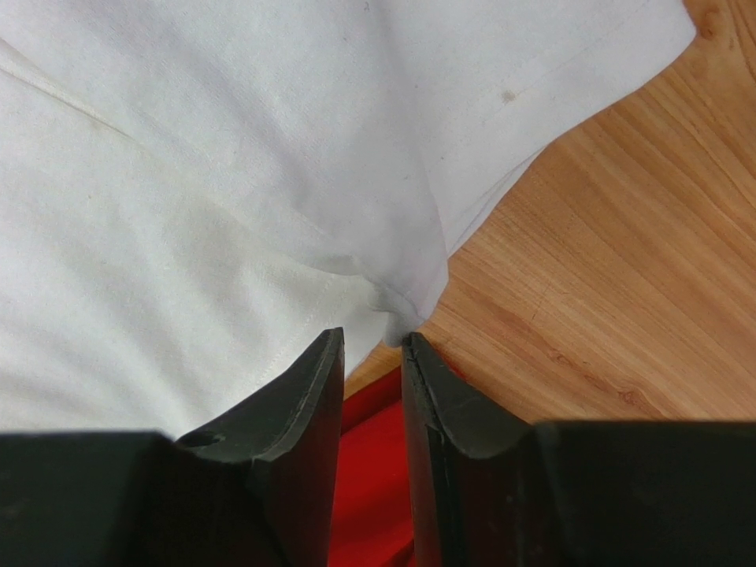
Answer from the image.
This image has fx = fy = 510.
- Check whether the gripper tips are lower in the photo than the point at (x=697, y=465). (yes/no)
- no
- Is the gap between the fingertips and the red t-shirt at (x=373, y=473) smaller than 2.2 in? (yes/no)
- no
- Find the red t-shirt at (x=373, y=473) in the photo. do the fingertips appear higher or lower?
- higher
